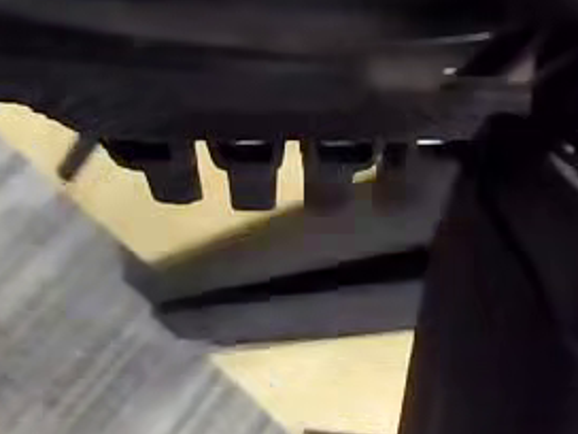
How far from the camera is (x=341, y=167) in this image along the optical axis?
0.340ft

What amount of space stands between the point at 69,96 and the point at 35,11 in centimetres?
2.0

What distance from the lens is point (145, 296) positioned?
26.58 inches

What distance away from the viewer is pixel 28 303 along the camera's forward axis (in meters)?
0.623

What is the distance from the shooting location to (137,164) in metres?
0.103

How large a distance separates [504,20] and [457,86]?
0.043 feet

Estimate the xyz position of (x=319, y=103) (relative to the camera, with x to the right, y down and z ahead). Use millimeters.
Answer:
(3, -13, 73)

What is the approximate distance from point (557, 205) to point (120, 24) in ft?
0.136

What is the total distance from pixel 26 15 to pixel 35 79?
1.5 centimetres

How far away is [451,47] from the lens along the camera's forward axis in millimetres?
58

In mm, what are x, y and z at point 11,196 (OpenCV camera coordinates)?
(-274, -18, 630)

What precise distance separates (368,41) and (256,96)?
2.0cm

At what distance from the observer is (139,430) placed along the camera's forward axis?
2.151 feet

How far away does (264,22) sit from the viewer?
2.15 inches

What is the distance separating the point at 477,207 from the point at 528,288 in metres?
0.013

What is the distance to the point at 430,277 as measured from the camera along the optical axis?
0.241ft

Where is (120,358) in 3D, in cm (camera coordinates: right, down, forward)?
(-17.8, 14.9, 65.7)

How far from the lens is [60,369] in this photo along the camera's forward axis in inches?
24.77
